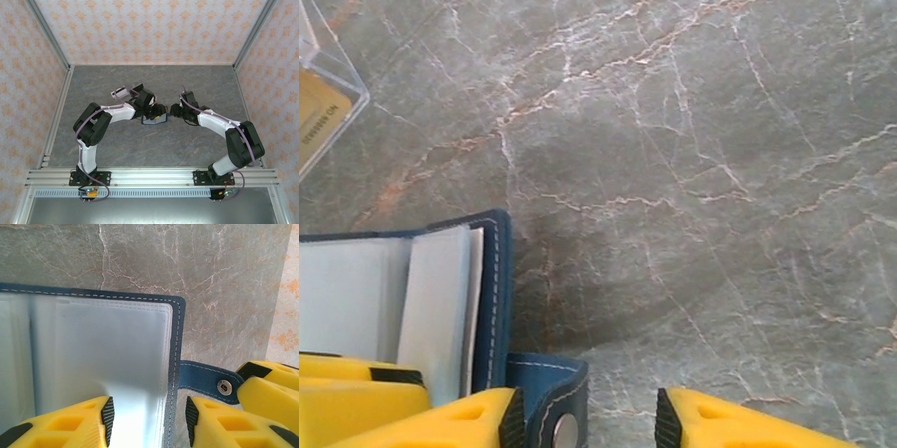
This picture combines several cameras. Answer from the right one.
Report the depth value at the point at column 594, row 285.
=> 17 centimeters
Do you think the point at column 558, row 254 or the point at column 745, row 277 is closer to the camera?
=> the point at column 745, row 277
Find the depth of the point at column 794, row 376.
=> 14 centimeters
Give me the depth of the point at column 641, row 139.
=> 16 centimeters
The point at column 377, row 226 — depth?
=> 21 centimeters
